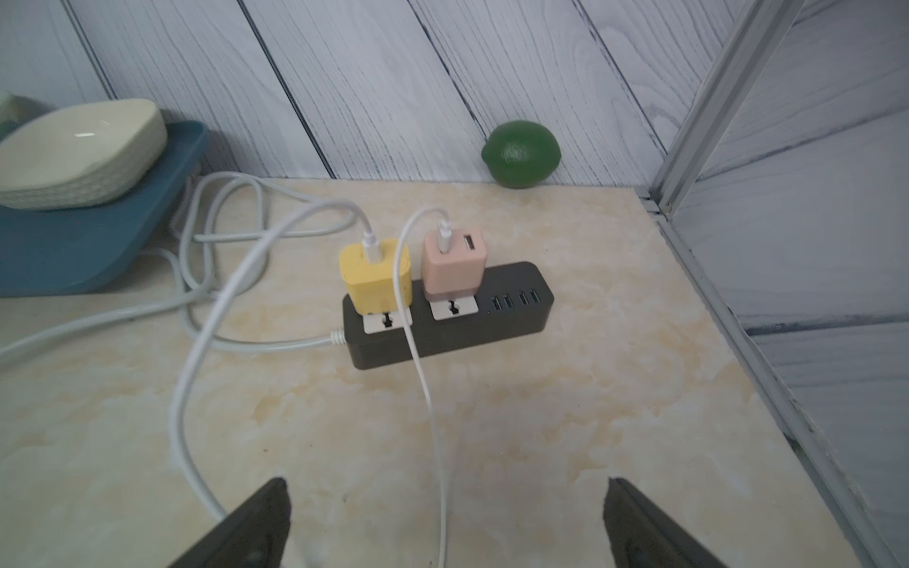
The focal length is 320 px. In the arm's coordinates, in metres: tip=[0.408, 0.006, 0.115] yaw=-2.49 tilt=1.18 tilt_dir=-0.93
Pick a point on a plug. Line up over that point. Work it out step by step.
Plug: pixel (452, 270)
Spot straight below the gripper: (454, 535)
Gap right in the picture ≈ -0.003 m
Gap up in the picture ≈ 0.121 m
Picture right, in the arm's axes = (cos(yaw), sin(yaw)) = (cos(-2.49), sin(-2.49)) = (-0.795, -0.606)
Picture up, in the arm's axes = (-sin(yaw), cos(yaw)) = (0.606, -0.795)
Move = gap right × picture right + gap up × picture up = -0.003 × (-0.795, -0.606) + 0.121 × (0.606, -0.795) = (0.076, -0.094) m
Goal = tip + move = (0.408, 0.006) + (0.076, -0.094) = (0.484, -0.088) m
Length of the move = √(0.076² + (-0.094)²) = 0.121 m
Already lined up (within 0.02 m)? 0.121 ≥ 0.02, so no
